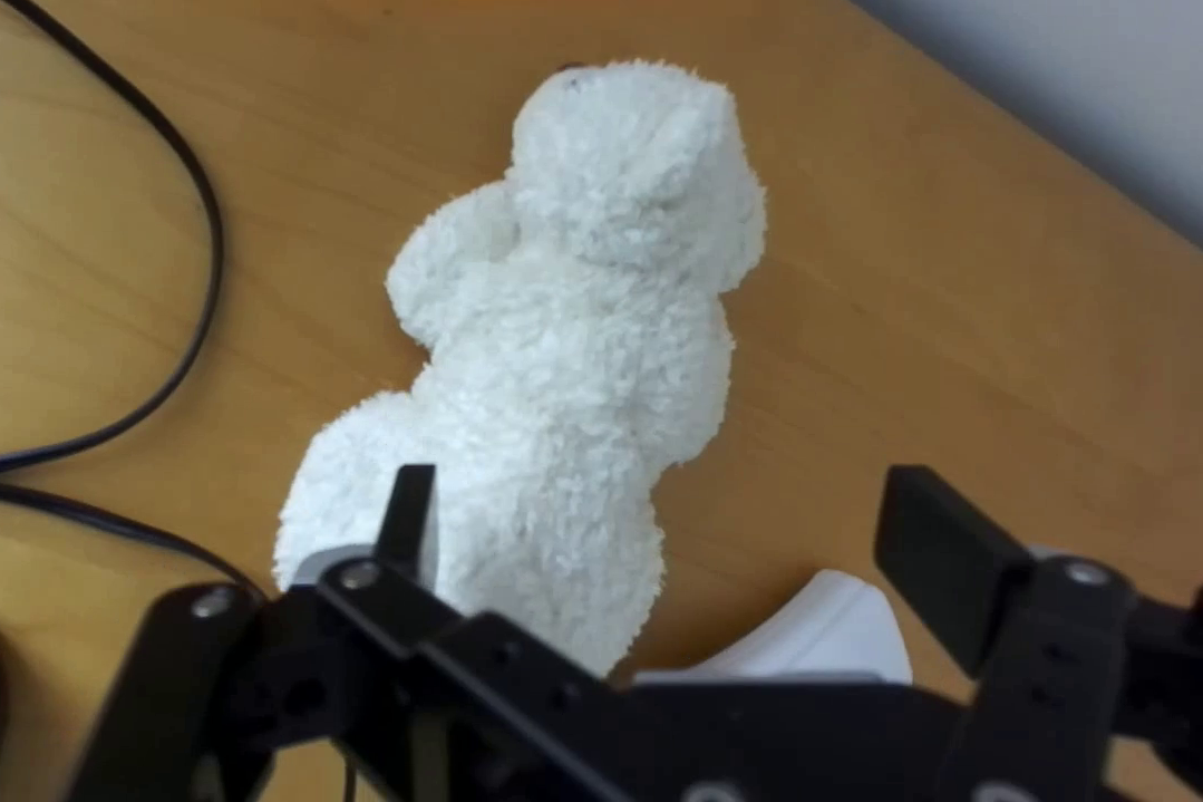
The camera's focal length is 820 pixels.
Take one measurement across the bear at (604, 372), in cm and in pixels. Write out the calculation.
Real size ≈ 9.9 cm
Opposite edges: (388, 294), (724, 416)
Size in pixels = √((724 − 388)² + (416 − 294)²) = 357 px
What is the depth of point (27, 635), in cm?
21.3
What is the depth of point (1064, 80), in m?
0.339
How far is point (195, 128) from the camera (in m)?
0.227
